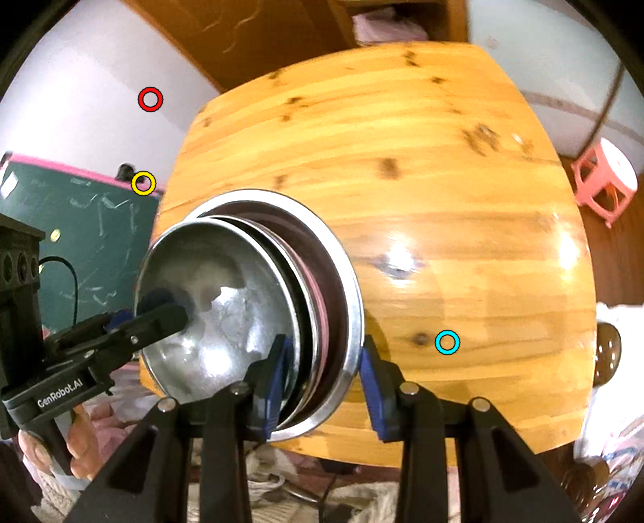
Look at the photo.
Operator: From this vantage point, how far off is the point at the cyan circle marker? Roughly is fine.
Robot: about 0.19 m
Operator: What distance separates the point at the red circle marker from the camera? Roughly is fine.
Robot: about 0.73 m
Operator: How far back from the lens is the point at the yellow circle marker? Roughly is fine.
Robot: about 0.57 m
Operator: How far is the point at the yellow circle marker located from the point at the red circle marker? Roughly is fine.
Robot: about 0.65 m
